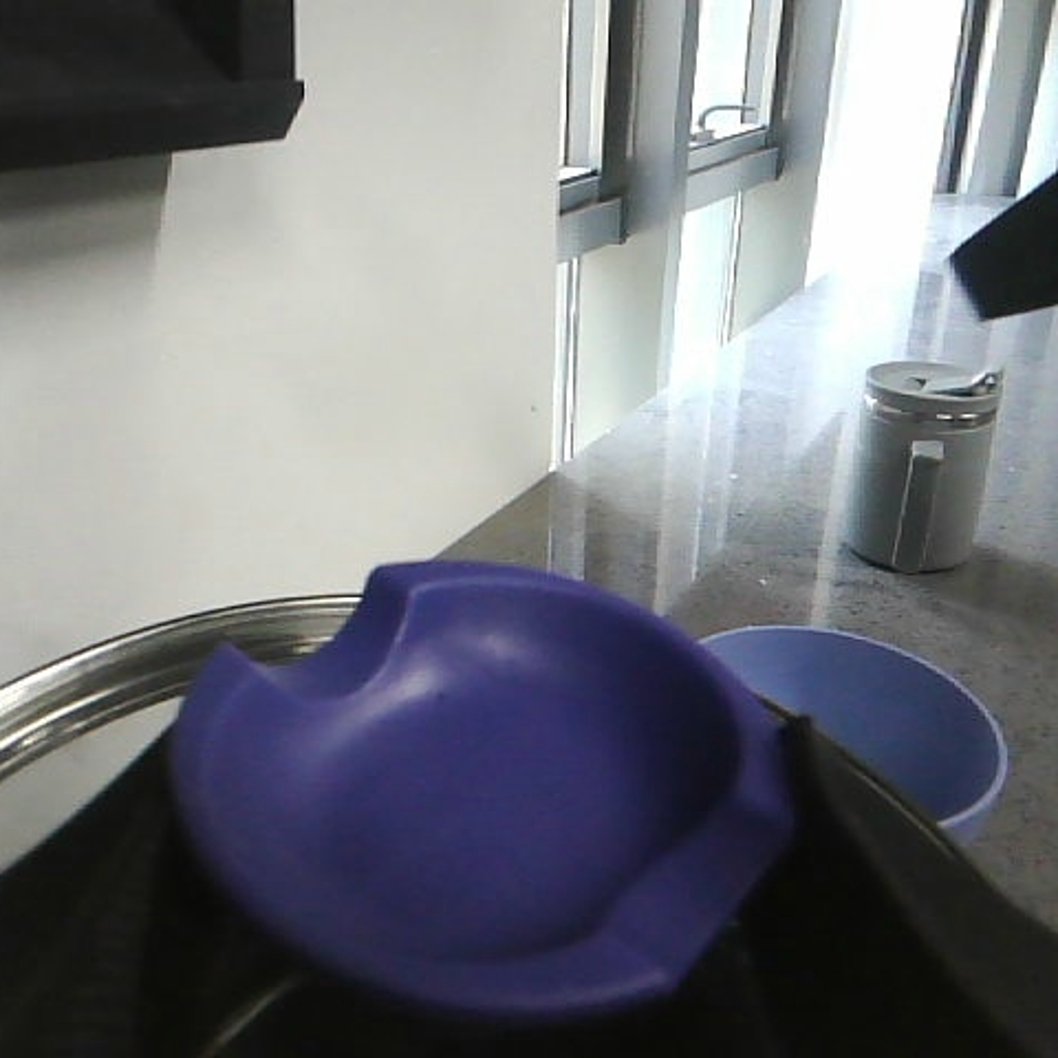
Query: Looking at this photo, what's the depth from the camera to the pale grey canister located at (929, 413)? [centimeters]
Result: Approximately 69.2 cm.
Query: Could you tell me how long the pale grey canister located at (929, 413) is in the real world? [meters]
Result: Approximately 0.140 m.
